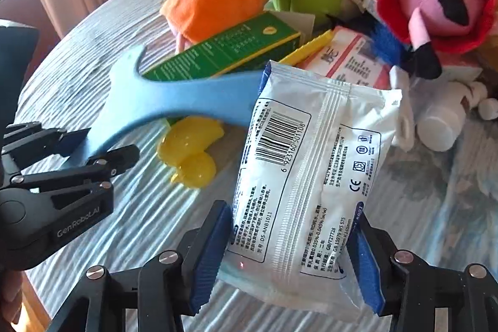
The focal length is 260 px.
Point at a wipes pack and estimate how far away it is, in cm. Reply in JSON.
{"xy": [321, 136], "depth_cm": 11.2}
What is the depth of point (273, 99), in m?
0.117
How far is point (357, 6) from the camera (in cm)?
27.2
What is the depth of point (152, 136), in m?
0.228
